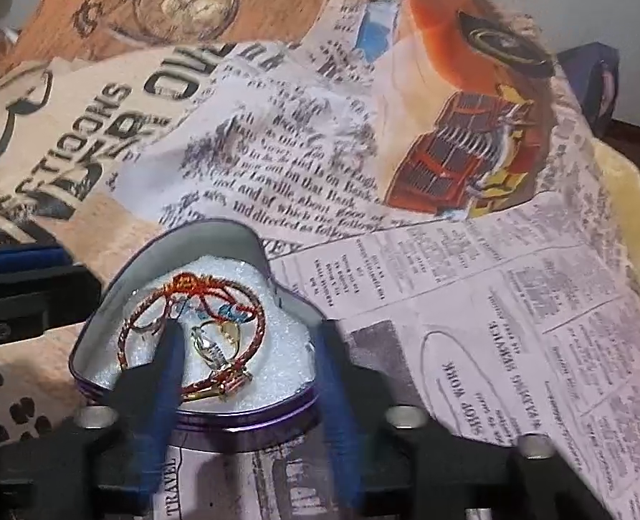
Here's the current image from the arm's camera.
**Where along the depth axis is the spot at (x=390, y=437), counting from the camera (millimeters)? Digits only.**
79

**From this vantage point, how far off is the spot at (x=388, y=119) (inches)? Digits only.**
12.2

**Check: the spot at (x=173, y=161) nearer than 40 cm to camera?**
yes

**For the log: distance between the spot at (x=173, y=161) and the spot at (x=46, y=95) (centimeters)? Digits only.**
13.3

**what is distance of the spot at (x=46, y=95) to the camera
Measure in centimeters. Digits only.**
26.4

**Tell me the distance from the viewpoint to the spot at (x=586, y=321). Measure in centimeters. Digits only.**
20.4

